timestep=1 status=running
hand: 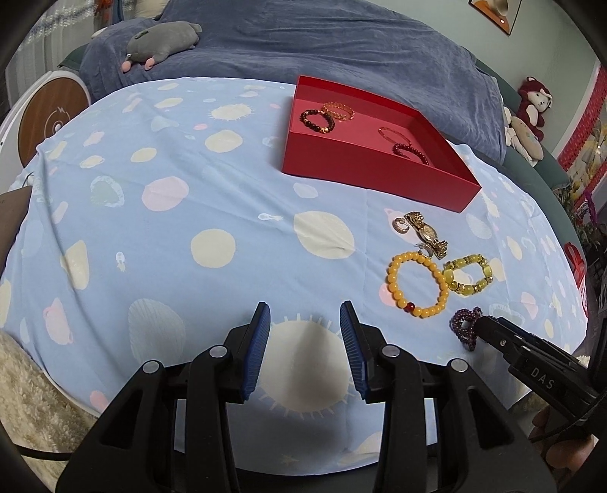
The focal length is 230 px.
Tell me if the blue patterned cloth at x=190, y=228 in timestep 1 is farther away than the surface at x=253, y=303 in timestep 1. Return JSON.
{"answer": true}
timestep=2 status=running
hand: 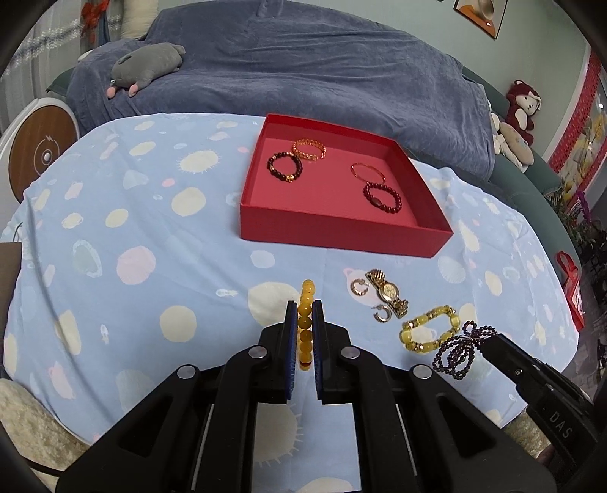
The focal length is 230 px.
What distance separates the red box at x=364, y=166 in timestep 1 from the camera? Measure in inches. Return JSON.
{"answer_in": 8.5}
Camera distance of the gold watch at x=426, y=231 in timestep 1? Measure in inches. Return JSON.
{"answer_in": 8.5}
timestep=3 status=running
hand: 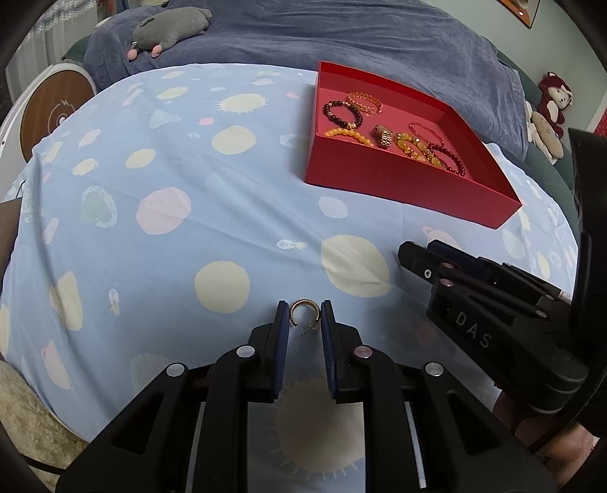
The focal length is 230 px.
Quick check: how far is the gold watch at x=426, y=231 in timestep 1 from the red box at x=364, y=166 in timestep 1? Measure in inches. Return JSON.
{"answer_in": 3.6}
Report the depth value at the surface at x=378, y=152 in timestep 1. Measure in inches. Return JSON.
{"answer_in": 7.9}
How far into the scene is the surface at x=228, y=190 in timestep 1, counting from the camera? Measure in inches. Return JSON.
{"answer_in": 7.8}
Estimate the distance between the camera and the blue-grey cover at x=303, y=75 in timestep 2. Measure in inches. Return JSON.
{"answer_in": 36.4}
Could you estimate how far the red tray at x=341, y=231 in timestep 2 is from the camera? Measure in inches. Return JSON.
{"answer_in": 9.0}
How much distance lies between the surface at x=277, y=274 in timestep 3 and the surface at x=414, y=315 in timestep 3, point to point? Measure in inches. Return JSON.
{"answer_in": 3.8}
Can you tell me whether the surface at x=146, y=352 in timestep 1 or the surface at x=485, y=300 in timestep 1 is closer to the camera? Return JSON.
{"answer": "surface at x=146, y=352 in timestep 1"}
